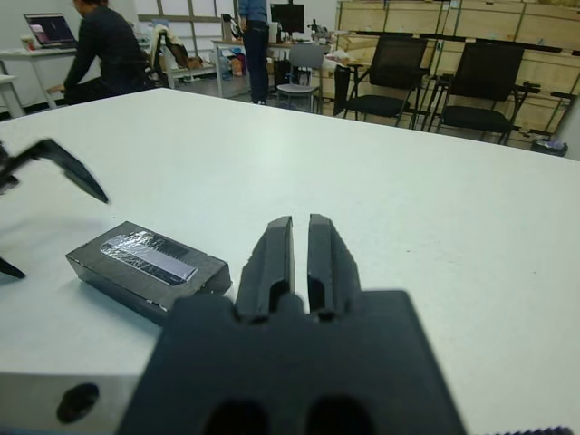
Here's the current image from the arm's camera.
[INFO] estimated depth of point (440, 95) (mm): 2188
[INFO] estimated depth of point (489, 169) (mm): 421
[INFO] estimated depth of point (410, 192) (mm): 355
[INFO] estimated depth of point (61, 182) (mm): 349
